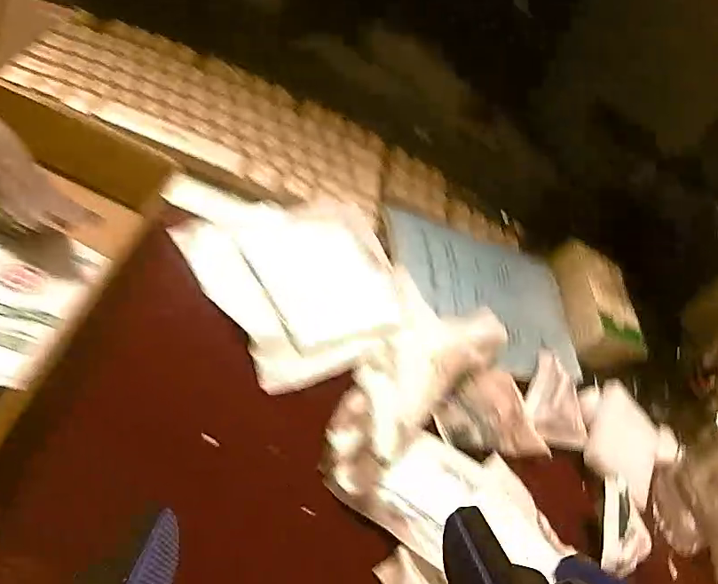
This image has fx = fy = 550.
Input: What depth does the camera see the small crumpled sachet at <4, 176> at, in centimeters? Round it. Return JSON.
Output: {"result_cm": 19}
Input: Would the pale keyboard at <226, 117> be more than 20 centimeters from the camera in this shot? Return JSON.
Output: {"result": true}
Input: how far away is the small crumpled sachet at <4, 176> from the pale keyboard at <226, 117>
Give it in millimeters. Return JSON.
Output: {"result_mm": 191}
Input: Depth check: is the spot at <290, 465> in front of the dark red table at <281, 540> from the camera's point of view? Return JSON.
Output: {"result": false}
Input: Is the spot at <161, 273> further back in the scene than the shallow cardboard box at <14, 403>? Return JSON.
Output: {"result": true}
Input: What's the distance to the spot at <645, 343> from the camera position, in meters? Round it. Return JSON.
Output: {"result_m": 0.43}
